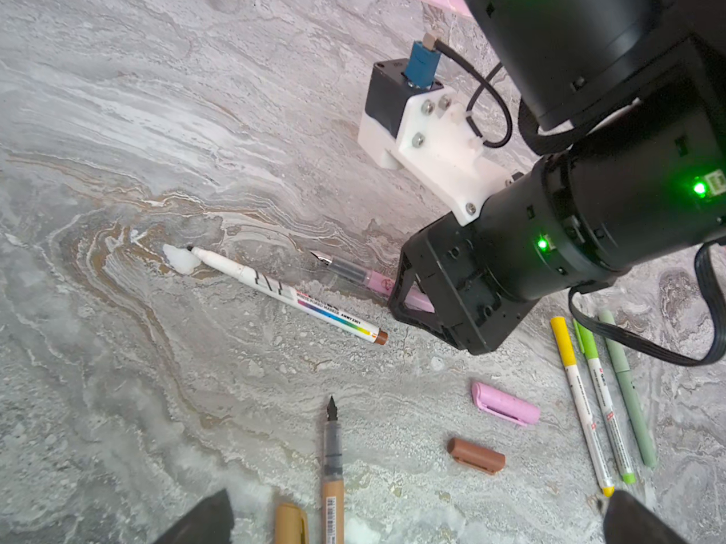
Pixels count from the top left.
The brown-ended white pen at (288, 299) is the target; the vertical direction the pink cap at (506, 404) needs to travel in the image is up.
If the robot picked up the brown cap at (476, 456), it would carry it to the brown-ended white pen at (288, 299) by moving it to the left in the frame.
Along the image's vertical axis, the brown-ended white pen at (288, 299) is displaced from the brown cap at (476, 456) in this direction: up.
In the image, the tan pen at (332, 519) is, relative to the pink cap at (506, 404), on the left.
To reach the tan pen at (332, 519), the yellow pen at (583, 406) would have to move horizontally in the image, toward the left.
